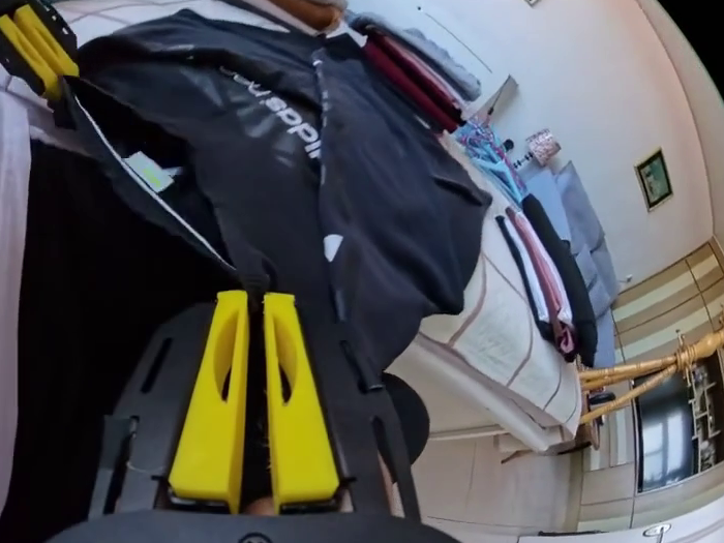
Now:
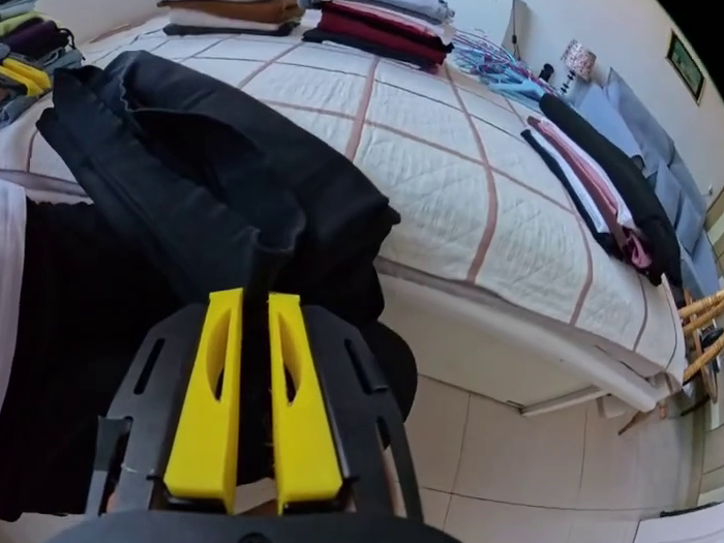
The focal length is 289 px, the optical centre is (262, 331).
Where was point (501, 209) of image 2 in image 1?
[487, 295]
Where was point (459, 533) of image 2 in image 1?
hidden
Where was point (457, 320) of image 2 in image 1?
[423, 370]
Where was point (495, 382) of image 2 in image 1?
hidden
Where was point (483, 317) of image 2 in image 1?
[444, 371]
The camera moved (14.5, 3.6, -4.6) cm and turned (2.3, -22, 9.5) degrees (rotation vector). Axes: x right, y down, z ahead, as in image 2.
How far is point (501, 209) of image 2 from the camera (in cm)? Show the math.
Match in image 1: (487, 295)
Lens distortion: too large to triangulate
Depth by eye ≈ 24.9 cm
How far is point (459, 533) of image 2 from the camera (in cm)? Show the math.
Match in image 1: hidden, so can't triangulate
Depth by eye ≈ 55.6 cm
